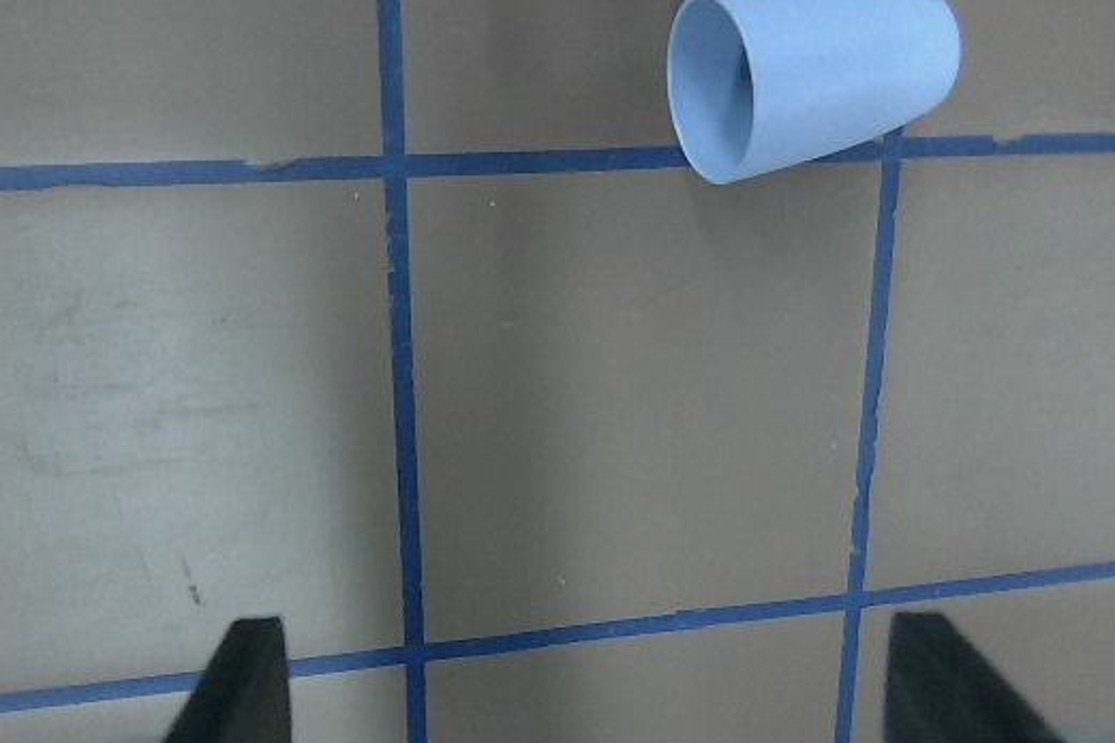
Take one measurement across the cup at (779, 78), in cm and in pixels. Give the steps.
True size ≈ 12.1 cm
Edges: (668, 92), (959, 56)
Size in the image = √((959 - 668)² + (92 - 56)²) = 293 px
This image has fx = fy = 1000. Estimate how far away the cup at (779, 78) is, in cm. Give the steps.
Distance = focal length × true size / size in the image = 1000 × 12.1 / 293 = 41.3 cm
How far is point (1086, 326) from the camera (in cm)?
52.9
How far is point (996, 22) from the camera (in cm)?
47.8
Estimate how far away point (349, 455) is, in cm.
46.8
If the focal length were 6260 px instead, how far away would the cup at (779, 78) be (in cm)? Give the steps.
Distance = focal length × true size / size in the image = 6260 × 12.1 / 293 = 258.5 cm
